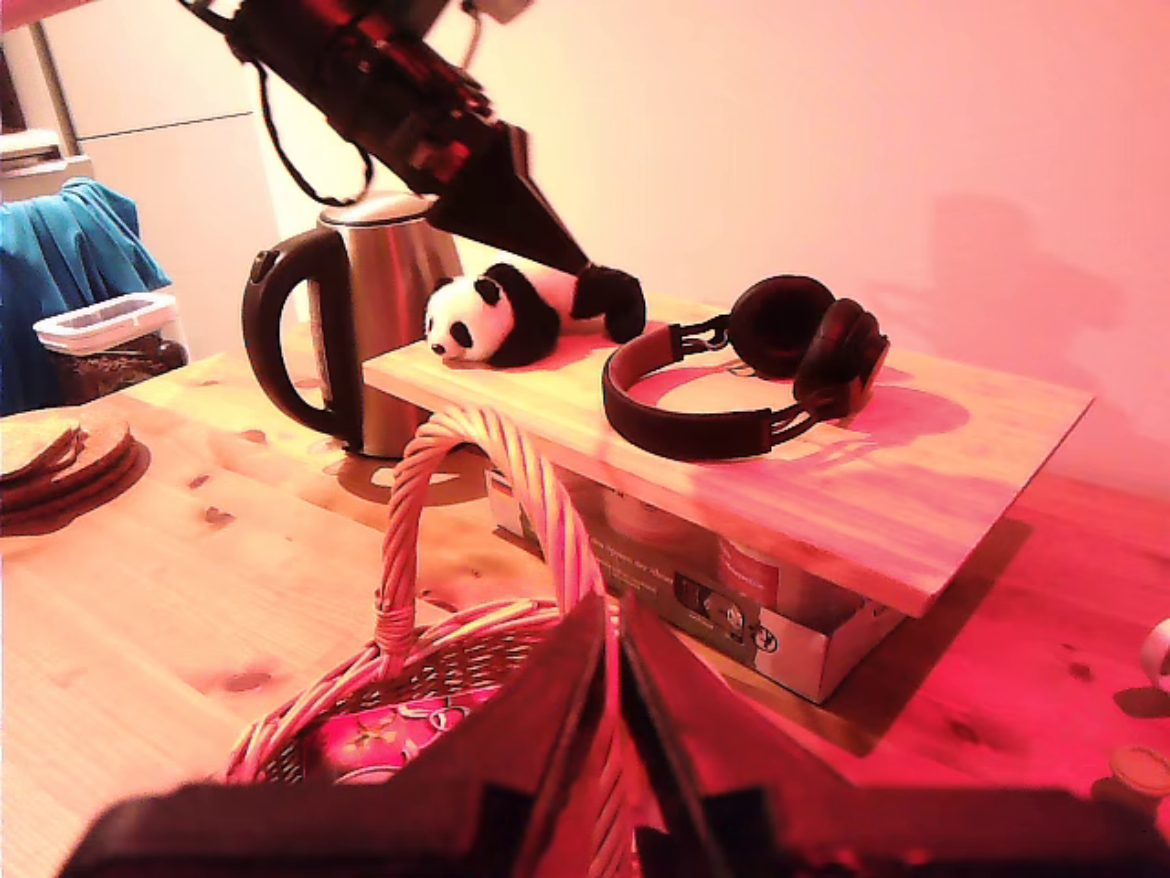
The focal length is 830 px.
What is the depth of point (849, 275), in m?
0.802
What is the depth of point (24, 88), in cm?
209.2
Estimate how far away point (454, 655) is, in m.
0.404
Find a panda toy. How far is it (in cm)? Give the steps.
Location: (501, 319)
Edge pixels: (426, 314), (644, 314)
Size in the image = 644 - 426 = 218 px
True size ≈ 17.9 cm
Depth = focal length × true size / size in the image = 830 × 17.9 / 218 = 68.2 cm
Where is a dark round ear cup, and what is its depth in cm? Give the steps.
Location: (777, 315)
Edge pixels: (751, 365), (798, 276)
Size in the image = √((798 - 751)² + (365 - 276)²) = 101 px
True size ≈ 7.1 cm
Depth = focal length × true size / size in the image = 830 × 7.1 / 101 = 58.3 cm
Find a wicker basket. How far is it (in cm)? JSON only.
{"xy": [472, 650], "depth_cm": 40.6}
